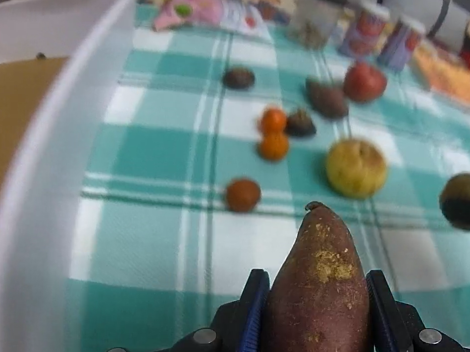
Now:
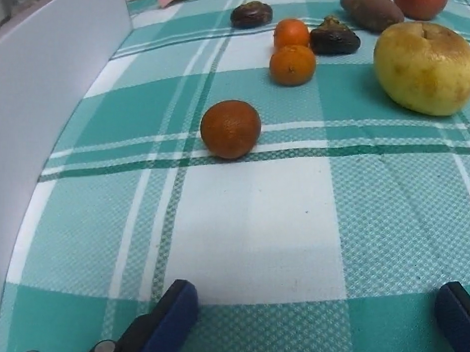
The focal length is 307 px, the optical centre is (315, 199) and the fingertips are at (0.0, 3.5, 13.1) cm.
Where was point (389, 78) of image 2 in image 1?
[334, 176]
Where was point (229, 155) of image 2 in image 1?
[242, 211]
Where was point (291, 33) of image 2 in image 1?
[275, 122]
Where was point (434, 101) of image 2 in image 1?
[356, 193]
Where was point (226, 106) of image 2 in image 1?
[244, 184]
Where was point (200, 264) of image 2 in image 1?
[234, 279]
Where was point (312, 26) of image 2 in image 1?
[284, 103]
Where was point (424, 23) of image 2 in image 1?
[362, 141]
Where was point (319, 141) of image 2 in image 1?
[289, 208]
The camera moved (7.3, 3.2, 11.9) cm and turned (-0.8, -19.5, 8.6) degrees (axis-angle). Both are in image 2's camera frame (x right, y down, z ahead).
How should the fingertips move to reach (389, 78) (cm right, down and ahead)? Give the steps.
Same point in image 1: (334, 176)
Lens distortion: too large to triangulate
Depth ~ 16.5 cm
Right of the camera ~ 4.3 cm
Down from the camera ~ -7.0 cm
Offset = (right, down, depth) - fingertips = (4.3, -7.0, 16.5) - (0.0, 3.5, 13.1) = (4.3, -10.5, 3.4) cm
Would closing now pinch that exact spot? no
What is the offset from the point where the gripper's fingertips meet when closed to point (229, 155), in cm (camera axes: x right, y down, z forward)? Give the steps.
Same point in image 1: (242, 211)
Lens distortion: small
Without the rotation = (242, 211) rotated by (0.8, 19.5, -8.6) degrees = (350, 209)
Parallax in x = 350 - 229 = 121 px
Pixels from centre = 350 - 315 = 35 px
Depth = (focal length * move right - pixels from centre * move ahead) / parallax = (307 * 7.3 - 35 * 11.9) / 121 = (2241.1 - 416.5) / 121 = 1824.6 / 121 = 15.1 cm
Right of the camera ~ -4.4 cm
Down from the camera ~ -2.2 cm
Offset = (right, down, depth) - fingertips = (-4.4, -2.2, 15.1) - (0.0, 3.5, 13.1) = (-4.4, -5.7, 2.0) cm
Would closing now pinch that exact spot? no
